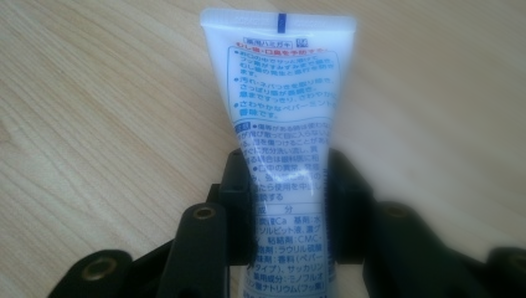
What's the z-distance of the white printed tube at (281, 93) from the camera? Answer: about 3.3 inches
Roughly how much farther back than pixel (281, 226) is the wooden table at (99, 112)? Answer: about 1.9 inches
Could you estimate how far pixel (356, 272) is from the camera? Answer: about 4.3 inches
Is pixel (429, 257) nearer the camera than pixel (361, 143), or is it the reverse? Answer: pixel (429, 257)
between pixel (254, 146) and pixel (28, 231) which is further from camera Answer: pixel (28, 231)
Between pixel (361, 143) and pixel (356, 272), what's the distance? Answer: about 2.3 inches
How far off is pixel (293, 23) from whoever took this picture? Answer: about 3.3 inches
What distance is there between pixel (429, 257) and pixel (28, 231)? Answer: about 5.9 inches
